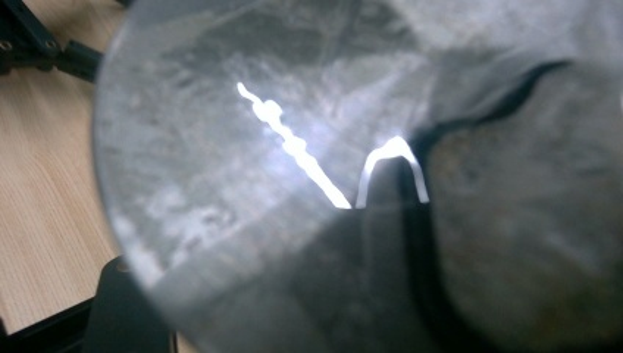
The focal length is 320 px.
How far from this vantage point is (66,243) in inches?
6.78

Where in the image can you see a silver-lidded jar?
(294, 183)

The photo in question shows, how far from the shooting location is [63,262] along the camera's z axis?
16.7 centimetres
